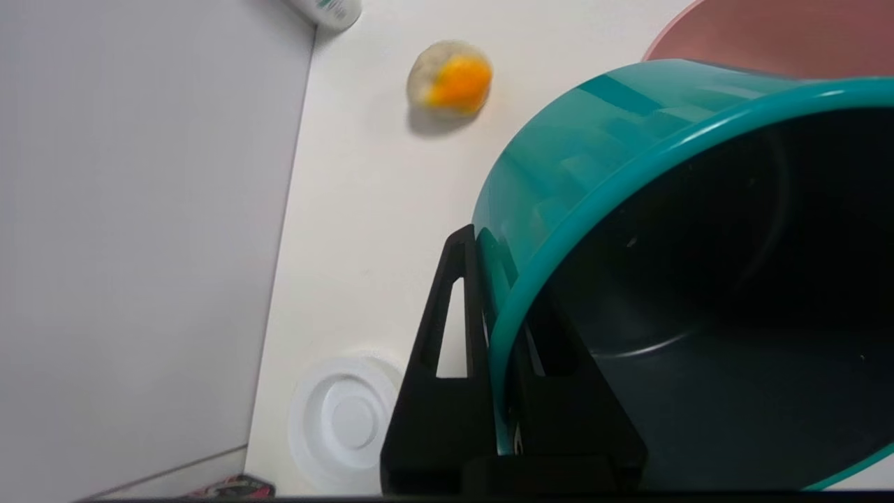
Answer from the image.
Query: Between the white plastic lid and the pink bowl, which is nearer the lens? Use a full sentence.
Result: Between the pink bowl and the white plastic lid, the one that comes first in depth is the pink bowl.
